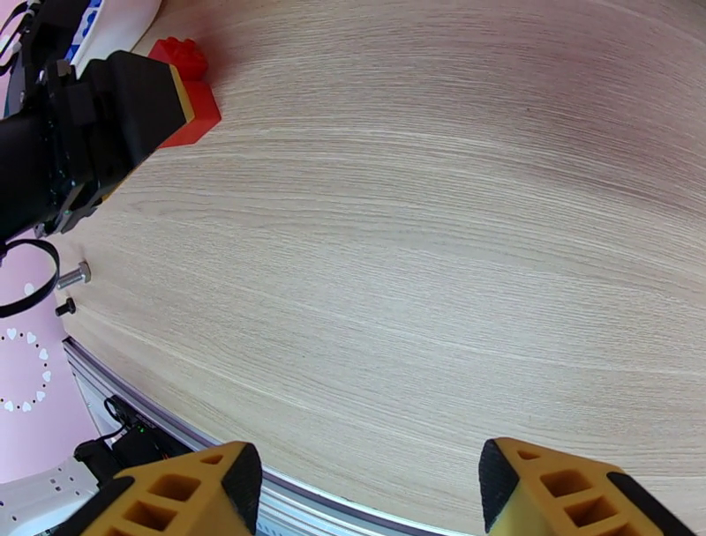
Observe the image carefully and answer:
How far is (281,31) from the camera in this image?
17.2 cm

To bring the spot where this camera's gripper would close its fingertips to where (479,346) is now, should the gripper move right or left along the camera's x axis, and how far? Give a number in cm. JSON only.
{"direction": "right", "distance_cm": 5.9}

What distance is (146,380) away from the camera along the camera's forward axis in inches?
14.37

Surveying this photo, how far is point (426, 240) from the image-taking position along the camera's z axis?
0.18 m

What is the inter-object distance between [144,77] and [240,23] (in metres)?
0.09

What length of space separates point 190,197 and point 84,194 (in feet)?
0.40

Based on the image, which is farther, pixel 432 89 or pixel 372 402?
pixel 372 402

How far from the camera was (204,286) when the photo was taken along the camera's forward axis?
0.26 metres

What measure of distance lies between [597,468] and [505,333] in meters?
0.12

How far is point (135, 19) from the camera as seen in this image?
17.3cm

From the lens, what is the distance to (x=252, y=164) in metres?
0.21

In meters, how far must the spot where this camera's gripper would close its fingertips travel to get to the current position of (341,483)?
0.23

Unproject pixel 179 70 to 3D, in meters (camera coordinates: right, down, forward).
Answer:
(-0.113, -0.127, 0.177)

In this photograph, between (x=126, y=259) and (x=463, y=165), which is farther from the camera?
(x=126, y=259)

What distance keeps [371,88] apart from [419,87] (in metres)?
0.02

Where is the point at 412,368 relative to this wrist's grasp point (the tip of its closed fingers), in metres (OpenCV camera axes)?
(0.025, 0.004, 0.122)

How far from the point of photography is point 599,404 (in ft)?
0.56

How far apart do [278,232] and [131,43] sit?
208mm

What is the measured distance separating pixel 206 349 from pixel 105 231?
0.17m

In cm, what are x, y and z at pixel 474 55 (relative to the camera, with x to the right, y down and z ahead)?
(5.0, -10.2, 14.3)

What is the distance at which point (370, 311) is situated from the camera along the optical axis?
0.689 ft

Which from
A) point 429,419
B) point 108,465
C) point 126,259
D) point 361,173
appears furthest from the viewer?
point 108,465

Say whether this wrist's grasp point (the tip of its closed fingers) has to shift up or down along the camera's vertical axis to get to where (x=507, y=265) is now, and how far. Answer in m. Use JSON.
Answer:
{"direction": "up", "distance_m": 0.055}

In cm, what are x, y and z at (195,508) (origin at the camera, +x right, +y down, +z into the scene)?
(-3.3, 4.5, 5.6)

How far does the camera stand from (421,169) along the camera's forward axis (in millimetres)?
173

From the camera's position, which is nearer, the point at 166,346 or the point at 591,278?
the point at 591,278

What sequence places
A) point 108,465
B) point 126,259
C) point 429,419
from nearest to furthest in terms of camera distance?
1. point 429,419
2. point 126,259
3. point 108,465
